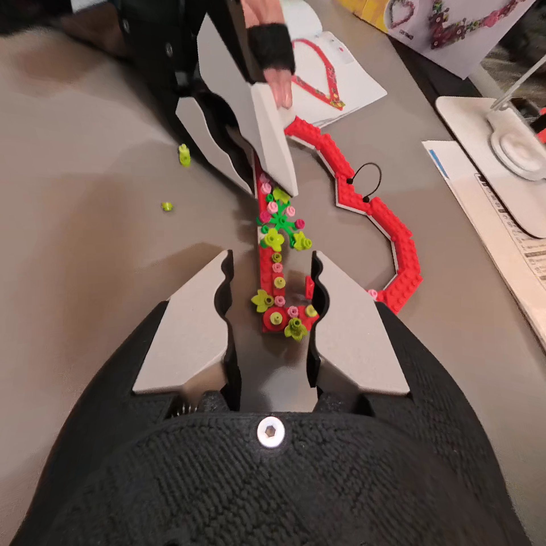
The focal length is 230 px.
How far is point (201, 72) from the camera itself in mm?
136

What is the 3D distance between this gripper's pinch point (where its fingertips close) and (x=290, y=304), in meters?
0.041

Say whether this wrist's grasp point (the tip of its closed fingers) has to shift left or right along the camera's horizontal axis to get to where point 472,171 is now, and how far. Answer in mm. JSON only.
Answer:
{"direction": "right", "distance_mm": 242}

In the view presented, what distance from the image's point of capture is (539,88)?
8.232ft

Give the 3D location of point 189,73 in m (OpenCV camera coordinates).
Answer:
(-0.057, -0.136, 0.156)

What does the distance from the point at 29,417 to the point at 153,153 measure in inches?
7.20

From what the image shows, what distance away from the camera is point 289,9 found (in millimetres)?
288

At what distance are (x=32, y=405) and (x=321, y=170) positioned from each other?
25.8 cm

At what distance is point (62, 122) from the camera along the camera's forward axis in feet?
0.570

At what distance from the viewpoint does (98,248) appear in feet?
0.488

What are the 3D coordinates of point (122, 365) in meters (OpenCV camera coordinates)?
(-0.045, 0.028, 0.069)

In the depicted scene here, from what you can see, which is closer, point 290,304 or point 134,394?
point 134,394

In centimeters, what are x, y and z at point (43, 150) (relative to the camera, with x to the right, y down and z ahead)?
(-16.3, -8.7, 16.3)

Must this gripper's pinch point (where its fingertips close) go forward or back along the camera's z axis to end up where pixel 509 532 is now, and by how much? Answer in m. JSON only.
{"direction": "back", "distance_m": 0.113}

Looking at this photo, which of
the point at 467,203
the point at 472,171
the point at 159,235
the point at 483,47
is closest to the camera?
the point at 159,235

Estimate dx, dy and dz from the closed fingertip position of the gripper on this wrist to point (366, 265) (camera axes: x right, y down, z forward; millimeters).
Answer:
(79, 7, 41)

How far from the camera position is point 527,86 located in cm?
248.5

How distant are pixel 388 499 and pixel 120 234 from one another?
181mm

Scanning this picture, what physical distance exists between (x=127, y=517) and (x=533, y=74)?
15.342 feet

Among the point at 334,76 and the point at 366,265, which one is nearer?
the point at 366,265

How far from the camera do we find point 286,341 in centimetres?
15.6

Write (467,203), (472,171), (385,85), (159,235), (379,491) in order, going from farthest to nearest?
(385,85)
(472,171)
(467,203)
(159,235)
(379,491)

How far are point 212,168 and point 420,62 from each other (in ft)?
1.293

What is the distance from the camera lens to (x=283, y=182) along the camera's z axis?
0.150m

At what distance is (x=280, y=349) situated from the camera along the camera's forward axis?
0.153 metres

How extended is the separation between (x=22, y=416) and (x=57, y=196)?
0.131 metres
